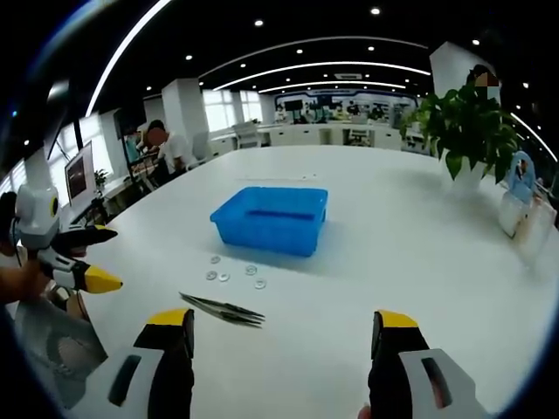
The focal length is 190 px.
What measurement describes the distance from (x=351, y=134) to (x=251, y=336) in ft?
14.344

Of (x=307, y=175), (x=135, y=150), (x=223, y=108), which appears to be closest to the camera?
(x=307, y=175)

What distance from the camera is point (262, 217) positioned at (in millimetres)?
364

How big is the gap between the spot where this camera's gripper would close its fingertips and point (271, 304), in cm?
8.3

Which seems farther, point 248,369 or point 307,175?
point 307,175

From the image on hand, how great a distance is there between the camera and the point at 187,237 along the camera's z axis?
33.8 cm

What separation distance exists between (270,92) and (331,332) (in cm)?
621.1

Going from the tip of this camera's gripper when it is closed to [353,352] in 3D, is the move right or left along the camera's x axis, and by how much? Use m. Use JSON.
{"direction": "right", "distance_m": 0.065}

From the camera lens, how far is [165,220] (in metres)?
0.423

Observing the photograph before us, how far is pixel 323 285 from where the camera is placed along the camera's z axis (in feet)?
0.698

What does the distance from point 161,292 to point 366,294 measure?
0.284 m

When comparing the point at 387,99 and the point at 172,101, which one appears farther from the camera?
the point at 387,99

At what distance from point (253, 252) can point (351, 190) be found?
287 millimetres

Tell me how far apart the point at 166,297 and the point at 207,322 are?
0.283 ft

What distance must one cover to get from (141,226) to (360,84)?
5.619 meters

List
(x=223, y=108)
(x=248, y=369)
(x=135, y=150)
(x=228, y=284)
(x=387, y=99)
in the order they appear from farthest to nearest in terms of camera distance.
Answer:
1. (x=223, y=108)
2. (x=387, y=99)
3. (x=135, y=150)
4. (x=228, y=284)
5. (x=248, y=369)

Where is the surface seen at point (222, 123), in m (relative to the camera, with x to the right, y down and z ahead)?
(-1.677, -2.765, 4.476)

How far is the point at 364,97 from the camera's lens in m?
3.771

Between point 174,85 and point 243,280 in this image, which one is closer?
point 243,280

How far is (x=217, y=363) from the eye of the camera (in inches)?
5.40

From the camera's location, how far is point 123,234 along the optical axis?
1.290ft

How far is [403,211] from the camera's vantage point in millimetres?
324

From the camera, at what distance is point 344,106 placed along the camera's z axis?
4.128 meters

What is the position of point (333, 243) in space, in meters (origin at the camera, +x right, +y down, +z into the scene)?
(0.079, 0.033, 0.277)

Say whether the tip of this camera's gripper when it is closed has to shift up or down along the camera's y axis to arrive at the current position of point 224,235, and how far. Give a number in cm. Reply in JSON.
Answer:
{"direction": "up", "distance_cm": 3.9}

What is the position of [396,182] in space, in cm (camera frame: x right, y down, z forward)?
(32.5, -11.1, 44.7)

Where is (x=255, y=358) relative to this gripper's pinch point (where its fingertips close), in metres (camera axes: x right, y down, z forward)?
(-0.030, 0.072, 0.018)
